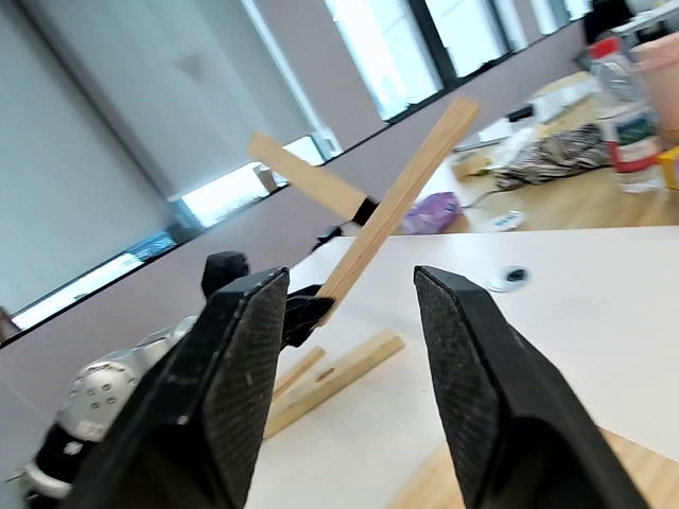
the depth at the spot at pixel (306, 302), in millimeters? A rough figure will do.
approximately 283 mm
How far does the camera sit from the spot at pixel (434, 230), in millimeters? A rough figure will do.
approximately 746 mm
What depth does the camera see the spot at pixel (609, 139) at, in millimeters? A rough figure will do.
approximately 496 mm
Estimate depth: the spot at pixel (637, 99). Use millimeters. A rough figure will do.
approximately 449 mm
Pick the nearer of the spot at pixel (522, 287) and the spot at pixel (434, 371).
the spot at pixel (434, 371)
